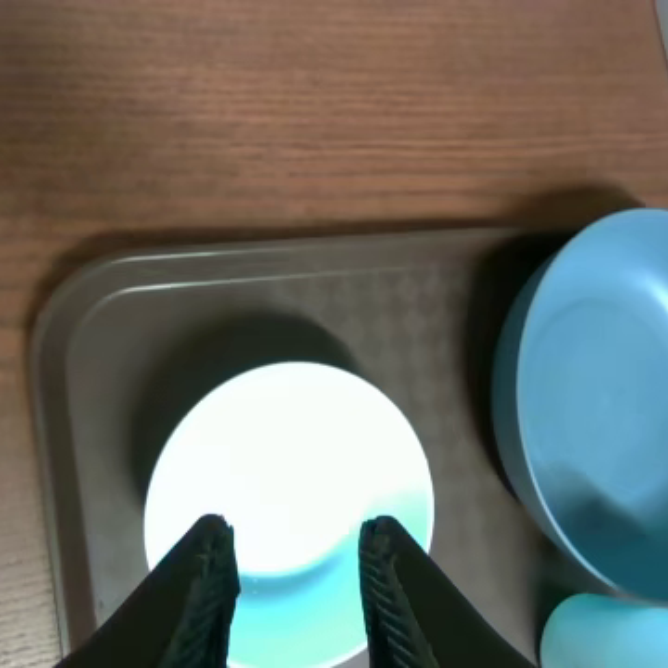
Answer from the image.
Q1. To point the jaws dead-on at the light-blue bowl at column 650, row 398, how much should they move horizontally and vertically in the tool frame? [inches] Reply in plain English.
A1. The in-plane displacement from the gripper axis to the light-blue bowl at column 650, row 398 amounts to 8.5 inches to the right and 4.8 inches down.

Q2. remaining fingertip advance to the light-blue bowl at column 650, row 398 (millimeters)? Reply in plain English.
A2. Depth-wise, along the approach, the light-blue bowl at column 650, row 398 lies in front of the fingers by 240 millimeters.

